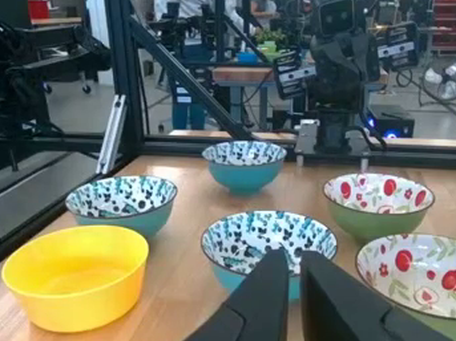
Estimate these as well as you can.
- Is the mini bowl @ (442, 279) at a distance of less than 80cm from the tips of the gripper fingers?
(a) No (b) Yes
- (b)
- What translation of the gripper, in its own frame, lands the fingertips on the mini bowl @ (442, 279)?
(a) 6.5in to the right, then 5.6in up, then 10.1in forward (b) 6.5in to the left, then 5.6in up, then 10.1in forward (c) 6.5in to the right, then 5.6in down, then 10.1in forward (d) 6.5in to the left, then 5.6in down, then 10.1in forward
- (c)
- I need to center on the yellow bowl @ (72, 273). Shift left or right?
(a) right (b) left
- (b)
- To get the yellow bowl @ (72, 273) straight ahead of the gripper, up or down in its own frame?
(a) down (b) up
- (a)
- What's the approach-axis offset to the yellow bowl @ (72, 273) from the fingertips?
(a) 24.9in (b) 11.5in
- (b)
